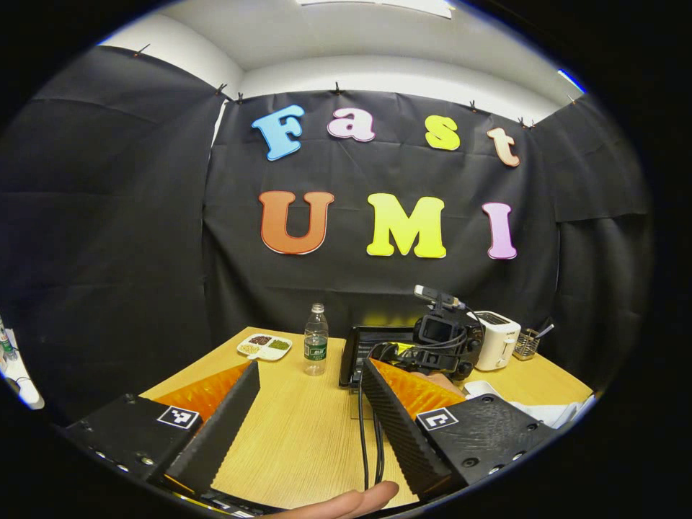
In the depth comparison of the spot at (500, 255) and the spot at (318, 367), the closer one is the spot at (318, 367).
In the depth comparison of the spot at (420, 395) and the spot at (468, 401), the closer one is the spot at (468, 401).
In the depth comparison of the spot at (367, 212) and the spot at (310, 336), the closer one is the spot at (310, 336).
